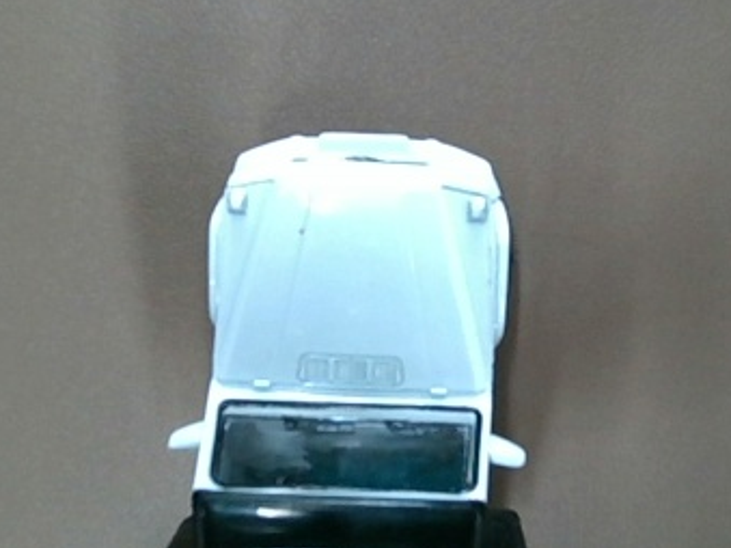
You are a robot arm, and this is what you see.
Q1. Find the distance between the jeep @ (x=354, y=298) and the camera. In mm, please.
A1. Somewhere near 130 mm.

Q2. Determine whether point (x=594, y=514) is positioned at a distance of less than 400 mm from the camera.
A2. Yep.

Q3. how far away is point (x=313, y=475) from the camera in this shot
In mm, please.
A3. Its depth is about 127 mm.

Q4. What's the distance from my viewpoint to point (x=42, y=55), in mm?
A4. It's about 161 mm away.

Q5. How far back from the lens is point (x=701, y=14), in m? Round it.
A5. Roughly 0.15 m.

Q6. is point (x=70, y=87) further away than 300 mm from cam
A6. Nope.

